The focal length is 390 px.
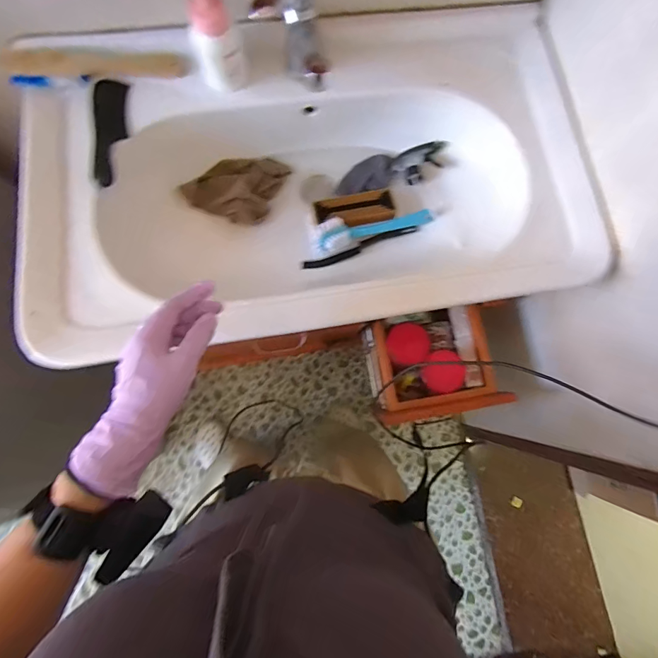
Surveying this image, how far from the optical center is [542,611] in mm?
1247

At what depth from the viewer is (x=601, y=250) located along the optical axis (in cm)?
53.1

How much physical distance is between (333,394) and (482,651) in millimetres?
874

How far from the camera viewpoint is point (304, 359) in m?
1.388

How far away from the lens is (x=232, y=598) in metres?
0.225

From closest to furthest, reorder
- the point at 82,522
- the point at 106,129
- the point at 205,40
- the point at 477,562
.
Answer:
the point at 82,522, the point at 205,40, the point at 106,129, the point at 477,562

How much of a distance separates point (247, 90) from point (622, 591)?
1732mm

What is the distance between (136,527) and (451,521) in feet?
3.923

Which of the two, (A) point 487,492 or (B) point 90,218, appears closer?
(B) point 90,218

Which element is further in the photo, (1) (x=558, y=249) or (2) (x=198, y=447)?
(2) (x=198, y=447)

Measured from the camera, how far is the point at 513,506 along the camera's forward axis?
1.290m

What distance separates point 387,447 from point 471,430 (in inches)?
11.06

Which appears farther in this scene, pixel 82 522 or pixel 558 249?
pixel 558 249

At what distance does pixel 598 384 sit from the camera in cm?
63.5

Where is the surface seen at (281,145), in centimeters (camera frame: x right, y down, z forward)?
(-8.0, -32.1, 66.7)

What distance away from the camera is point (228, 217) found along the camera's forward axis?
0.687 meters

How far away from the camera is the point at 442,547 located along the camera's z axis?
130.2 centimetres

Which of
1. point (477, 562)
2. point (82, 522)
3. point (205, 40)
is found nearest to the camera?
point (82, 522)

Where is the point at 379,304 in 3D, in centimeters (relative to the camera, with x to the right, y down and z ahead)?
(7.2, -3.6, 54.5)

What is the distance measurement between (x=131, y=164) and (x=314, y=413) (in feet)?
3.244

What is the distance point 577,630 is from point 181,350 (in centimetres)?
150.5

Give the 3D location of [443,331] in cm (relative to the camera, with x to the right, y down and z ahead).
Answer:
(23.8, 0.2, 79.9)

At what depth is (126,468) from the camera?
34.2 cm
